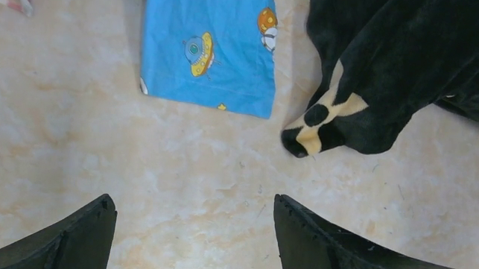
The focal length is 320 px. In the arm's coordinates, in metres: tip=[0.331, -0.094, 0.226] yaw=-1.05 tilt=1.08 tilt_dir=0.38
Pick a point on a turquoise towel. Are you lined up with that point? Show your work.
Turquoise towel: at (211, 29)
Where the gripper would land if lowered straight down: (142, 215)
Gap right in the picture ≈ 0.073 m
Gap up in the picture ≈ 0.222 m
Picture right, in the arm's axes = (cos(yaw), sin(yaw)) = (cos(-1.05), sin(-1.05)) = (0.498, -0.867)
Picture up, in the arm's axes = (-sin(yaw), cos(yaw)) = (0.867, 0.498)
Move = gap right × picture right + gap up × picture up = 0.073 × (0.498, -0.867) + 0.222 × (0.867, 0.498) = (0.229, 0.047) m
New position = tip + move = (0.331, -0.094) + (0.229, 0.047) = (0.560, -0.047) m
Distance to move = √(0.229² + 0.047²) = 0.234 m
Lined up (within 0.02 m)? 0.234 ≥ 0.02, so no
